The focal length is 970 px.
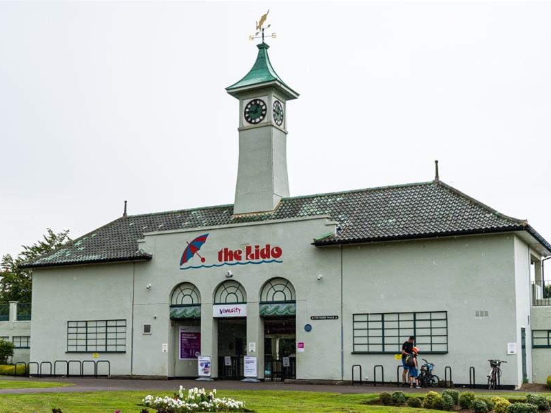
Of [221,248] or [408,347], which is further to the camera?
[221,248]

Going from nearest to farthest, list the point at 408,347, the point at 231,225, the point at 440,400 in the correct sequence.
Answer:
the point at 440,400
the point at 408,347
the point at 231,225

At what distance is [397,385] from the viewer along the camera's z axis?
3044cm

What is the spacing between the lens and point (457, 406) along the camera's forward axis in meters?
20.3

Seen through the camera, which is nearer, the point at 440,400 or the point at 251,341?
the point at 440,400

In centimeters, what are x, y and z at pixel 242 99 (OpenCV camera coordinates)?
(-123, -401, 3640)

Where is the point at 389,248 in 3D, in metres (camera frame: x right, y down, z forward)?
(3.60, 1.36, 31.76)

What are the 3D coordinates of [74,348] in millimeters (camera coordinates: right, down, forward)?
(-7931, 5636, 37691)

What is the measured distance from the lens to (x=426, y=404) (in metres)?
20.6

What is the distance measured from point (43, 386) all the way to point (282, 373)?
1087 cm

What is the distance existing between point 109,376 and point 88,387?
32.8 feet

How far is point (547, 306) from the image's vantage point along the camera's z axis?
104 ft

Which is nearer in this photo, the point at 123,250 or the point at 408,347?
the point at 408,347

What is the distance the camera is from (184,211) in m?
38.8

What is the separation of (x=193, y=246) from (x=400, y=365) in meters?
8.76

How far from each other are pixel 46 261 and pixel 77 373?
484 cm

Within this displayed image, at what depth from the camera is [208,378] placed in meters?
34.1

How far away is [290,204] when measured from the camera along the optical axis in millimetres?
35691

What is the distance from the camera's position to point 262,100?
3584 cm

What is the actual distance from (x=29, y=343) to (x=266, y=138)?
14.2 m

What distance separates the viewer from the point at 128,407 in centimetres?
1795

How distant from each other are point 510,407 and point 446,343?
1176 centimetres

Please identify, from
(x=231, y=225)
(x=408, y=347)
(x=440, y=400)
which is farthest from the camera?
(x=231, y=225)
